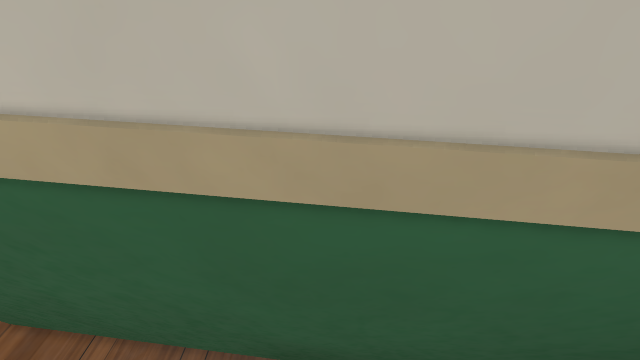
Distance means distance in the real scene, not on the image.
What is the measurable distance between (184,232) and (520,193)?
0.40 metres

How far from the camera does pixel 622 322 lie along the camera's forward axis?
1.305 feet

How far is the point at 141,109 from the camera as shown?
0.637 feet

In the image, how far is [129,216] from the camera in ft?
1.05

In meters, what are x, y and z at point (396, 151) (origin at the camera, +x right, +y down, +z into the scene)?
(0.061, -0.023, 0.185)

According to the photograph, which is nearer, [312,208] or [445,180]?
[445,180]

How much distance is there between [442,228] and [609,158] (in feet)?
0.46

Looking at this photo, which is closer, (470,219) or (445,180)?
(445,180)

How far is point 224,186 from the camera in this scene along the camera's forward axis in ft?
0.78

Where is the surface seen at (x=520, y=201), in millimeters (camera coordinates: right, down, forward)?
(180, 19, 210)

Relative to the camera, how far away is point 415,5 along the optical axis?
12.8 cm

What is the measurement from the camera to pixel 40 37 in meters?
0.16

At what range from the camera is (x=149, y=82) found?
6.94 inches

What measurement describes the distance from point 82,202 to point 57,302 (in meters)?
0.77

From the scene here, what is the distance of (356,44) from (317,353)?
1069 mm

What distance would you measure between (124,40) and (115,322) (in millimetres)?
1156

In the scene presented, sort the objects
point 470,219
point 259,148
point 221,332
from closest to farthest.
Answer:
point 259,148 < point 470,219 < point 221,332

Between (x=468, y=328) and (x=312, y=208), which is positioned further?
(x=468, y=328)

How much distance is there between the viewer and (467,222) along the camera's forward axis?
0.25 meters

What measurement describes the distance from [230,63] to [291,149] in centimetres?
7.5

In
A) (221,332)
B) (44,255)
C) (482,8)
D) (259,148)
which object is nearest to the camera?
(482,8)

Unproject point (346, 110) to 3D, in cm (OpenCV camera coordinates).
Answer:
(2.0, -5.2, 17.6)

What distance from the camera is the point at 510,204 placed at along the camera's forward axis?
0.700ft
